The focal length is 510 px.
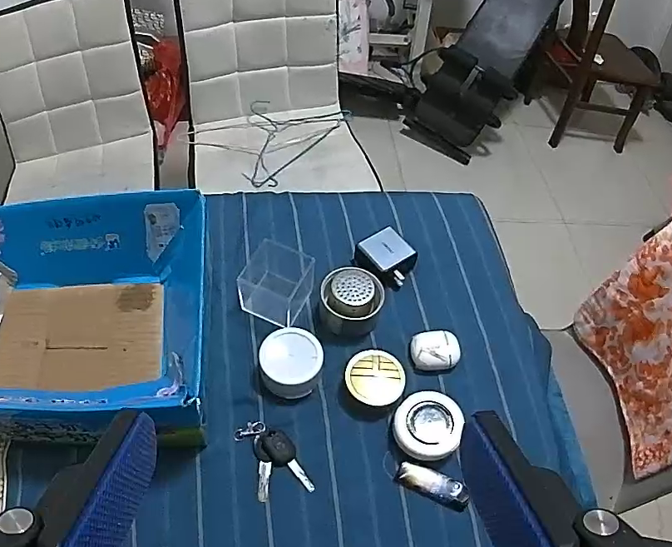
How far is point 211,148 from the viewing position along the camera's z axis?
47.60 inches

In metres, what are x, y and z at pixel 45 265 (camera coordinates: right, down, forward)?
(-0.364, -0.012, 0.571)

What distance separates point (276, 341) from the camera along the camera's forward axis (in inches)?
20.90

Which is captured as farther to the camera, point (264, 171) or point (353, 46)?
point (353, 46)

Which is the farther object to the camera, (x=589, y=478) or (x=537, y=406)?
(x=589, y=478)

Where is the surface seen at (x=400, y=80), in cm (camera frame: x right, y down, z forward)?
(29.3, -85.4, 215.3)

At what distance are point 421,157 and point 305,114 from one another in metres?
0.715

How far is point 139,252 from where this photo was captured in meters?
0.576

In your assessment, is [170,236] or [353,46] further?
[353,46]

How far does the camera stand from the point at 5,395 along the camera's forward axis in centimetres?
47.8

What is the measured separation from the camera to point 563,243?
1702 mm

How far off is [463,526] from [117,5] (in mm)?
1205

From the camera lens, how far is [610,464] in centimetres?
78.9

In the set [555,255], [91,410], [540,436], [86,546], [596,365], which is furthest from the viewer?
[555,255]

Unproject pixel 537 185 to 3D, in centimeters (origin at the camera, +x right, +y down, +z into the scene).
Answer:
(78.9, -34.3, 187.4)

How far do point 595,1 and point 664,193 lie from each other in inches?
35.11

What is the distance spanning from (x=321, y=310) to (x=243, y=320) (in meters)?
0.091

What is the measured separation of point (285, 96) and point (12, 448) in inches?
42.55

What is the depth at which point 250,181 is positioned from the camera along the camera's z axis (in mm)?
1144

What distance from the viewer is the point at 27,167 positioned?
116.4 centimetres

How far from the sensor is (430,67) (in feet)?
6.738

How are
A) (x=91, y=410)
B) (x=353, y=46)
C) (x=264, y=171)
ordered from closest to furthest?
(x=91, y=410) < (x=264, y=171) < (x=353, y=46)

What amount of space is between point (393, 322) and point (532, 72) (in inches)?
74.49
